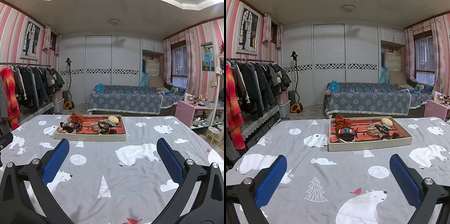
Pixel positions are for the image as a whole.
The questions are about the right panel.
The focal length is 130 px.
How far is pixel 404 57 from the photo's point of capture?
3447 mm

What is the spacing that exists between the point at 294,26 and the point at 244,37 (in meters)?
2.021

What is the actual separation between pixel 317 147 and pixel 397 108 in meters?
1.742

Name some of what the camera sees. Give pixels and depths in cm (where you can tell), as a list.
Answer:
- clothes rack (235, 90)
- grey polar-bear cover (357, 198): 23.9 cm
- orange scrunchie (342, 121): 60.3 cm
- blue bed (368, 104): 181.1 cm

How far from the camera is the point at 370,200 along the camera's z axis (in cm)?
22.9

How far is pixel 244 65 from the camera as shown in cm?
128.5

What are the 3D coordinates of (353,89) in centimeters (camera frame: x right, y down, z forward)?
(40.0, -60.6, 324.8)

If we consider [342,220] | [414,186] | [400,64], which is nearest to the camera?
[414,186]

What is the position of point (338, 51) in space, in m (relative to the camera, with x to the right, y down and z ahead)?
(0.019, -1.805, 3.438)

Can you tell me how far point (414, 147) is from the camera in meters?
0.420

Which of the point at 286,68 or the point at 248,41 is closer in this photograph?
the point at 248,41

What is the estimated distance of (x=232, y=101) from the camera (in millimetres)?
899

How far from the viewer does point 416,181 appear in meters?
0.062

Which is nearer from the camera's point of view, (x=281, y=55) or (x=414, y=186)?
(x=414, y=186)

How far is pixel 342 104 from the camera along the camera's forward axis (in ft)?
5.870

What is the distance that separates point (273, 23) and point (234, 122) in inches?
126.53

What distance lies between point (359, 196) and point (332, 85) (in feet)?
9.724

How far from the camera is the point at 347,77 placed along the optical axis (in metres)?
3.697
